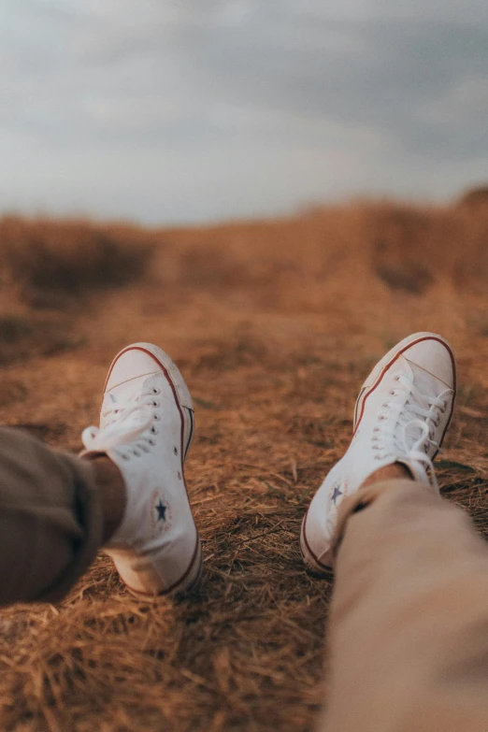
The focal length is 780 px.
What distance separates the white sneaker at (x=150, y=470) from the camera (metres)?
0.739 m.
What distance separates the rolled pant cuff at (x=364, y=503) from the camera (metres)?
0.695 m.
Sanity check: how long is the white sneaker at (x=150, y=470) really (metres)?
0.242 m.
Would a ruler show the white sneaker at (x=150, y=470) as wider than 0.22 m?
No.
If I drew a straight line from the rolled pant cuff at (x=364, y=503) to the white sneaker at (x=150, y=470), how long would it be (metres)?
0.202 m.
